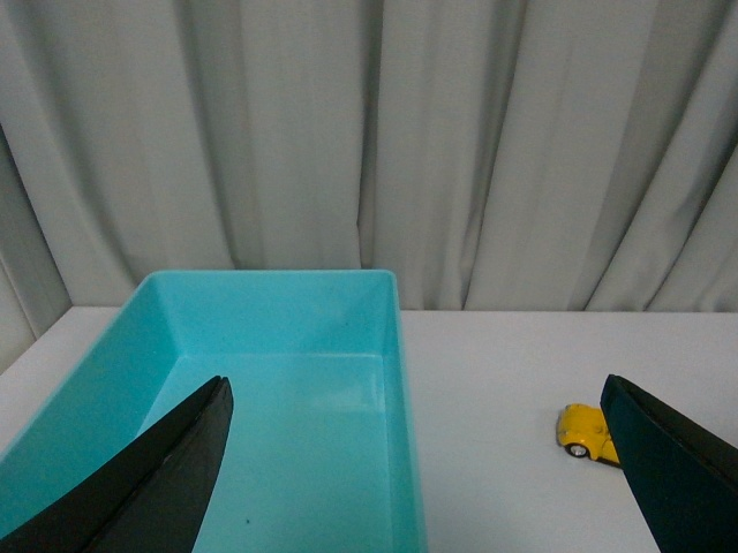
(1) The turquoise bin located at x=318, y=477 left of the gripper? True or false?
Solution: True.
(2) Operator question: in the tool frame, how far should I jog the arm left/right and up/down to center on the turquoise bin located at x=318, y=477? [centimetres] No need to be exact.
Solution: Left: 5 centimetres and down: 25 centimetres.
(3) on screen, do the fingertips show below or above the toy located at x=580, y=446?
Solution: Above.
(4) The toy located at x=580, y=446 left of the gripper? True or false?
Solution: False.
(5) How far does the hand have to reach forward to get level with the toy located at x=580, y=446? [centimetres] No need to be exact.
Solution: 18 centimetres.
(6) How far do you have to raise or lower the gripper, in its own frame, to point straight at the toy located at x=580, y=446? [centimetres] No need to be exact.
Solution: Down: 24 centimetres.
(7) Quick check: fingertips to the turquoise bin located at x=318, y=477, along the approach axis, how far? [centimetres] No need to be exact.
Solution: 16 centimetres.
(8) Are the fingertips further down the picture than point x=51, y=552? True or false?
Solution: False.
